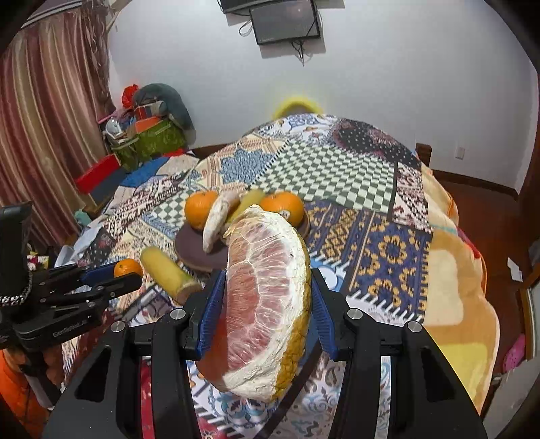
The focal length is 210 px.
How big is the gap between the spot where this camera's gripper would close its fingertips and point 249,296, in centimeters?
3.1

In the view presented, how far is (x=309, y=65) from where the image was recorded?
3.260 feet

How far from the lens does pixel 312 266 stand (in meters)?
0.224

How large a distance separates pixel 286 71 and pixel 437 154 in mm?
1199

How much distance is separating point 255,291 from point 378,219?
0.224m

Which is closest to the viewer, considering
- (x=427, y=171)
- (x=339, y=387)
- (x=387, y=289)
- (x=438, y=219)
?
(x=339, y=387)

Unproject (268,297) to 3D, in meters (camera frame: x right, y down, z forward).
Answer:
(0.002, 0.035, 0.095)

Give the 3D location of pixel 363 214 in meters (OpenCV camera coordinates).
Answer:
(0.141, -0.013, 0.272)

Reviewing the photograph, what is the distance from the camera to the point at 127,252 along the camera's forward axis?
289mm

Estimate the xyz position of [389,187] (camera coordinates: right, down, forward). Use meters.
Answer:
(0.220, -0.064, 0.314)

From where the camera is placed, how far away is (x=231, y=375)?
0.078 metres

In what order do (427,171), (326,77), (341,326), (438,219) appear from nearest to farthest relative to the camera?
(341,326)
(438,219)
(427,171)
(326,77)

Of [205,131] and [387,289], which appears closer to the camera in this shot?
[387,289]

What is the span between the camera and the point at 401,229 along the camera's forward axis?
233 millimetres

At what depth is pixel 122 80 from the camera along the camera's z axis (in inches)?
52.43

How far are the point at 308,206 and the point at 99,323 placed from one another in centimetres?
30.8

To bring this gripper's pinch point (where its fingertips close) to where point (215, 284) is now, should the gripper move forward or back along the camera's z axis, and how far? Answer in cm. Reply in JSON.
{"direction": "back", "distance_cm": 3.0}

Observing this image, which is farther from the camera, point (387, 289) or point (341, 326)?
point (387, 289)

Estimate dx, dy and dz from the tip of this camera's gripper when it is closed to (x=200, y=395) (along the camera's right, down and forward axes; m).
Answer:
(-0.057, 0.114, 0.003)

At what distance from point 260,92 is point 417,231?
1365 millimetres

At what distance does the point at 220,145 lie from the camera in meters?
0.931

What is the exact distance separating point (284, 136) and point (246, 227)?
438 mm

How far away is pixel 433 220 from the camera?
25.6 centimetres

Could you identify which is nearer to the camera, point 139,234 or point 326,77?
point 139,234

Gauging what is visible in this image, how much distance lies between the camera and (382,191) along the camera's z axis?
0.309 metres

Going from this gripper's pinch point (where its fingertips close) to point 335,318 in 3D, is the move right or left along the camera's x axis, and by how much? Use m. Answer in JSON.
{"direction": "right", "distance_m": 0.027}

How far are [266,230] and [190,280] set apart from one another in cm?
14.0
